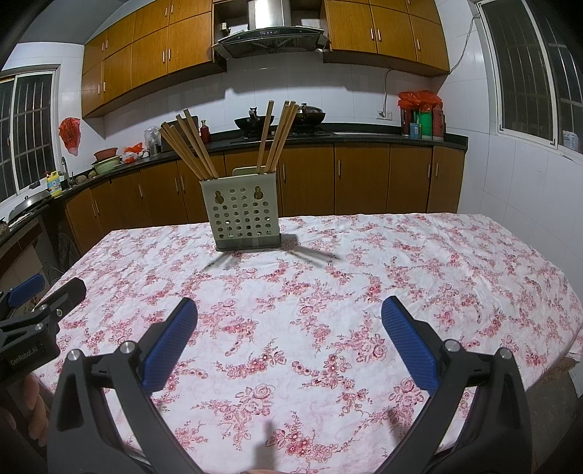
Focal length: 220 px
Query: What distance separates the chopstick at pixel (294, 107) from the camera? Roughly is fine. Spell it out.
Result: Twenty-eight centimetres
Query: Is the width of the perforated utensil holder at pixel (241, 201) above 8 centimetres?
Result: Yes
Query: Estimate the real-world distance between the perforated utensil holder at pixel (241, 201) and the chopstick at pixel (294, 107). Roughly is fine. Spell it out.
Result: Eighteen centimetres
